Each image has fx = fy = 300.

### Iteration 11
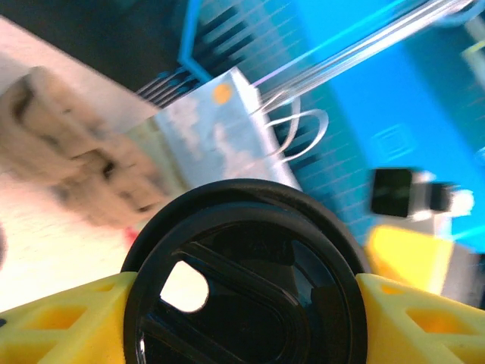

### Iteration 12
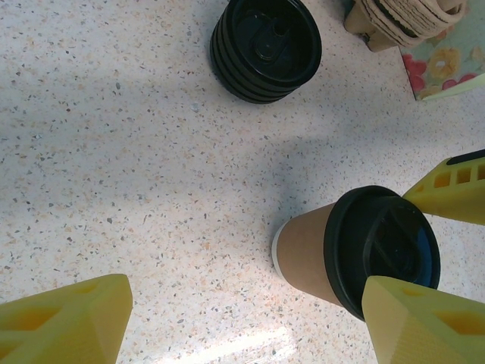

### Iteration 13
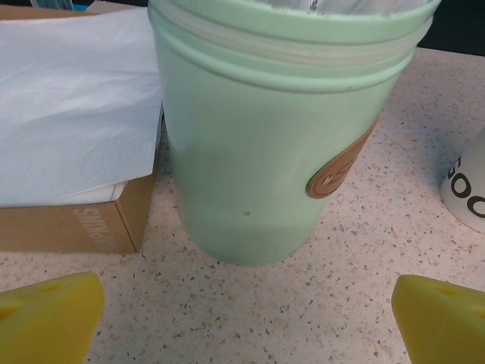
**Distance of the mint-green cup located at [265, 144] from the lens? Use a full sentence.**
The range from the camera to the mint-green cup located at [265, 144] is 10.9 cm.

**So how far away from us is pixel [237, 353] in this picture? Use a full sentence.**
From where the picture was taken, pixel [237, 353] is about 16.1 cm away.

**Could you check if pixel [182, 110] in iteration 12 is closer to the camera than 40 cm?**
yes

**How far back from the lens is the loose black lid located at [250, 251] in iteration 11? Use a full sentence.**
From the lens, the loose black lid located at [250, 251] in iteration 11 is about 8.6 cm away.

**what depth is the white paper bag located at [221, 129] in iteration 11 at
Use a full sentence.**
The range from the camera to the white paper bag located at [221, 129] in iteration 11 is 42.1 cm.

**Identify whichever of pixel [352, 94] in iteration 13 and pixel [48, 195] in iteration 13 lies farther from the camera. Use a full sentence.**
Seen from the camera, of pixel [352, 94] in iteration 13 and pixel [48, 195] in iteration 13 the further one is pixel [48, 195] in iteration 13.

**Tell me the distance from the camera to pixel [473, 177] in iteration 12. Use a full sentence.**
Pixel [473, 177] in iteration 12 lies at roughly 16.7 cm from the camera.

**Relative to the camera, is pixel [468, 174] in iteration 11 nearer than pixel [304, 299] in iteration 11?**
no

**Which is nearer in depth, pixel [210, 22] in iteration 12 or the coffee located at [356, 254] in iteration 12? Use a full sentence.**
When pixel [210, 22] in iteration 12 and the coffee located at [356, 254] in iteration 12 are compared by distance to the camera, the closer is the coffee located at [356, 254] in iteration 12.

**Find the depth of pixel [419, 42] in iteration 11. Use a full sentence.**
The photo places pixel [419, 42] in iteration 11 at a depth of 71.7 cm.

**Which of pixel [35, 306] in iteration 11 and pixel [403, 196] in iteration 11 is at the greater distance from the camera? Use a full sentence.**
Between pixel [35, 306] in iteration 11 and pixel [403, 196] in iteration 11, the object deeper in the scene is pixel [403, 196] in iteration 11.

